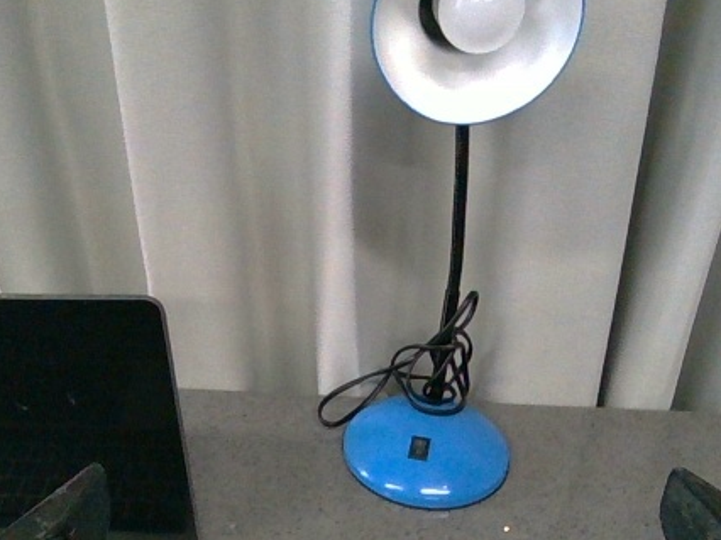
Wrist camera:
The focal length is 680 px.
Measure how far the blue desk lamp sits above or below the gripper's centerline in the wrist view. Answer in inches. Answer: Up by 1.2 in.
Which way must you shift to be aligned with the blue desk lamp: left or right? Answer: Right.
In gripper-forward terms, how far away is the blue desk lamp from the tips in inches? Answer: 13.2 in.
